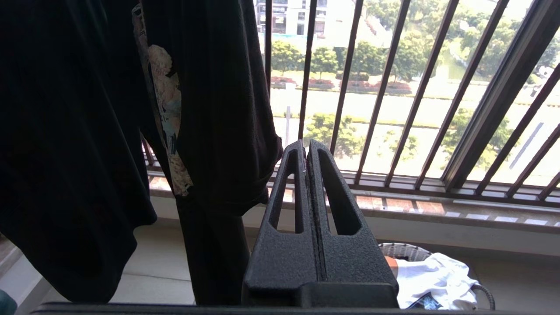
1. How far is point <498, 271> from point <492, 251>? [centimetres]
roughly 9.3 centimetres
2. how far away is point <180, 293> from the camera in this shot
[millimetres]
roughly 1246 millimetres
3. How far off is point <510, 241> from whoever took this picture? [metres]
roughly 1.290 metres
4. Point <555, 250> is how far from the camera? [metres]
roughly 1.299 metres
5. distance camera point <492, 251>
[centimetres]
roughly 134.5 centimetres
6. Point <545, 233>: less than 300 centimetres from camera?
yes
